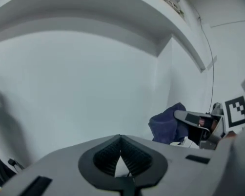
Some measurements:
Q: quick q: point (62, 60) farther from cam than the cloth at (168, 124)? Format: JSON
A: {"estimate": true}
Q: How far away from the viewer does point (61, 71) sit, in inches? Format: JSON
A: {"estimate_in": 10.1}
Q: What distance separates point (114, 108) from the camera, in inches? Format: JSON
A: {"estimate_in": 14.8}
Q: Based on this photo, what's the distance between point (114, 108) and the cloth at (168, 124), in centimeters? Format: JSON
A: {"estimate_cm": 25.8}
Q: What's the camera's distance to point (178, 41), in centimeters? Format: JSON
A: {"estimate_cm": 34.9}
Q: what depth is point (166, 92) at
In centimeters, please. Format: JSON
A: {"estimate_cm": 36.9}
